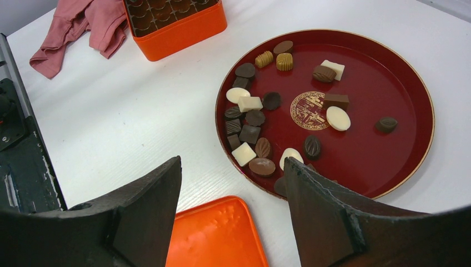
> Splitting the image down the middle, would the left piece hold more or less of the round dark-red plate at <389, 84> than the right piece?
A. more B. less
B. less
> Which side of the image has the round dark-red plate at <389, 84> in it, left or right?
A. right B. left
A. right
